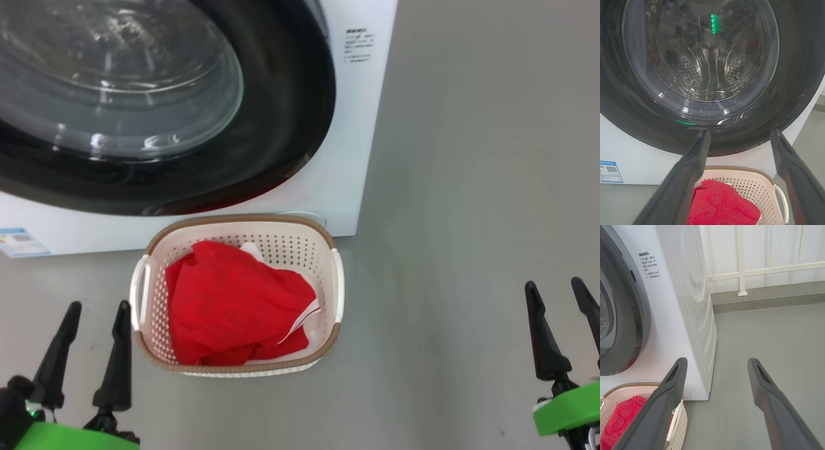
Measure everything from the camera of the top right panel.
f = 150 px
which farther the spot at (750,196) vs the spot at (824,63) ... The spot at (750,196).
the spot at (818,136) distance from lens ... 96.2 cm.
far object the spot at (799,19) vs the spot at (686,128) ... The spot at (686,128).
